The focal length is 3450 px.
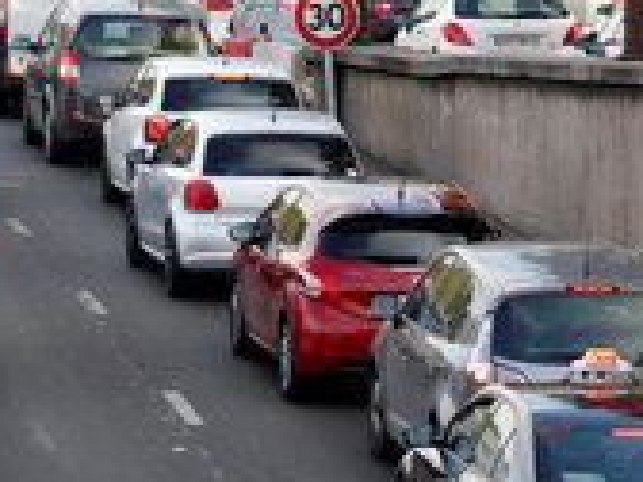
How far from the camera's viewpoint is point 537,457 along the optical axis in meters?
17.4

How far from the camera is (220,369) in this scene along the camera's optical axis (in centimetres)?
2776

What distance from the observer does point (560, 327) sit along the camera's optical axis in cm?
2121

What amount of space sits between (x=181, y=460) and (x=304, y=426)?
1980 mm

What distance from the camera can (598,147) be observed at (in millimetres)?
30156

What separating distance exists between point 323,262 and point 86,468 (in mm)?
3453

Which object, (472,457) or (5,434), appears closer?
(472,457)

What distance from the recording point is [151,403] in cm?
2589

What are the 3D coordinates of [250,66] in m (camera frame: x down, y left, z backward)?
(-1.79, 0.73, -35.65)

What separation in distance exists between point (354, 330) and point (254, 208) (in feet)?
16.8

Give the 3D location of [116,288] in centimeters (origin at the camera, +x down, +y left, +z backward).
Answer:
(45, 190, -3232)

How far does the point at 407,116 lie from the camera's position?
3834cm

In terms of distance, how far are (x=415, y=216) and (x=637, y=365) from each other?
5289mm

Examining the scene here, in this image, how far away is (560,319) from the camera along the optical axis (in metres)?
21.2

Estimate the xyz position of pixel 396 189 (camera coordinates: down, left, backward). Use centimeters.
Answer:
(-39, -57, -2637)

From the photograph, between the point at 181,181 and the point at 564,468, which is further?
the point at 181,181

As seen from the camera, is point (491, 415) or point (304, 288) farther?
point (304, 288)

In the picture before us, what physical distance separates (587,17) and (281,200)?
2989 cm

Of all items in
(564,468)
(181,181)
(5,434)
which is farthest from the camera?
(181,181)

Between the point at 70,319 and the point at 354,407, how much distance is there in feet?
15.7

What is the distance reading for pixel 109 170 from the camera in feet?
126

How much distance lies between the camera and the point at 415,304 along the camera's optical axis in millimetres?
23195

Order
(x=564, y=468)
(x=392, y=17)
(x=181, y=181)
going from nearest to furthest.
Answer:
(x=564, y=468), (x=181, y=181), (x=392, y=17)
